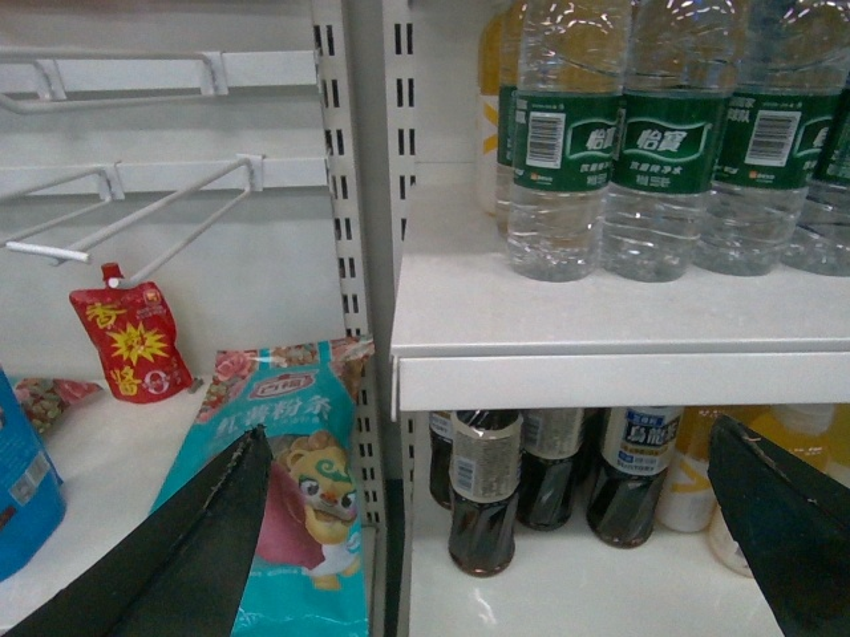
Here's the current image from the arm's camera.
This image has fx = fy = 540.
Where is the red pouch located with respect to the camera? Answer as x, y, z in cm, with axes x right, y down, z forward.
(-35.0, -0.5, 61.2)
